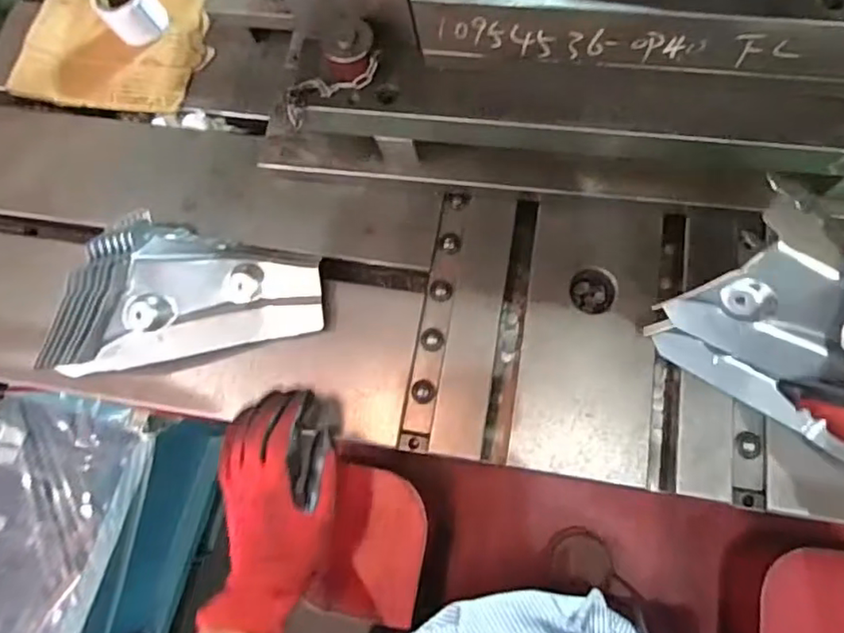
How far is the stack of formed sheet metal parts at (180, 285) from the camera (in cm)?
57.4
